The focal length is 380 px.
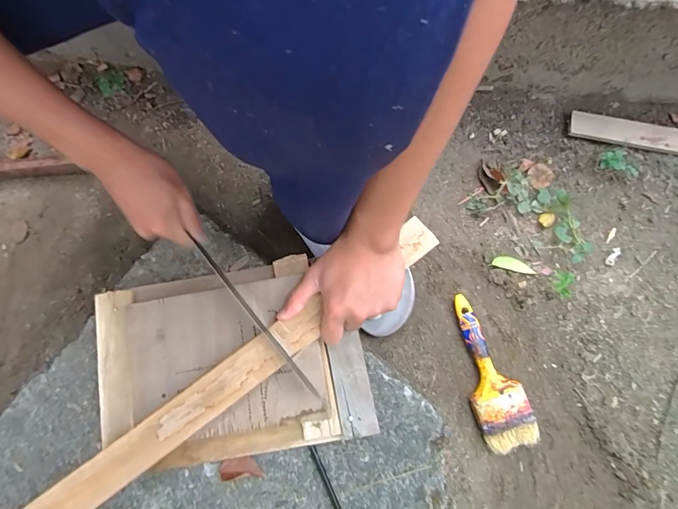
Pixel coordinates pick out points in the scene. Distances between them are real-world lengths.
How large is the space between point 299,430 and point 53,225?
510mm

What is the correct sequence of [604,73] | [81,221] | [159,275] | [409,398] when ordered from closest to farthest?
[409,398] → [159,275] → [604,73] → [81,221]

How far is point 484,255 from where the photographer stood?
549 mm

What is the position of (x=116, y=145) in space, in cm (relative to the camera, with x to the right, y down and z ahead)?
(-22.2, -10.9, 37.7)

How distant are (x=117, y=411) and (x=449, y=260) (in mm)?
468

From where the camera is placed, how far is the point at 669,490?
1.540 feet

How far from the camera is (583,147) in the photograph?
1.925 feet

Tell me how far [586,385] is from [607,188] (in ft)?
0.961

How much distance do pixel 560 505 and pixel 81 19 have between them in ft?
2.569

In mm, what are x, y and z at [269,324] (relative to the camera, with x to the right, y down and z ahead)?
(-78, 79, 425)

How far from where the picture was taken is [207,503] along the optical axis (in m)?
0.431

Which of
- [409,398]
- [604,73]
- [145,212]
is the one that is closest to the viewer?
[145,212]

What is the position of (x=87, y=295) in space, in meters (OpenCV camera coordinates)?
(-0.388, 0.063, 0.582)

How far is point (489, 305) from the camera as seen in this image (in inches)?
21.26

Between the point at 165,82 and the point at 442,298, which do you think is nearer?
the point at 442,298

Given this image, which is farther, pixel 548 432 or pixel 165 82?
pixel 165 82

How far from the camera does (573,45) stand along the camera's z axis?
0.496 m

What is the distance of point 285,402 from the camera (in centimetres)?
41.3

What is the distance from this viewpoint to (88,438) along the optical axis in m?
0.456

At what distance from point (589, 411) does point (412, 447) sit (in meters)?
0.256

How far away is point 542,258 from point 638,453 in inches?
10.68

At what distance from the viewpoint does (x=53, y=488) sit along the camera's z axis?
394 millimetres

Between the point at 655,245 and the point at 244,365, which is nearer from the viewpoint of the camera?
the point at 244,365
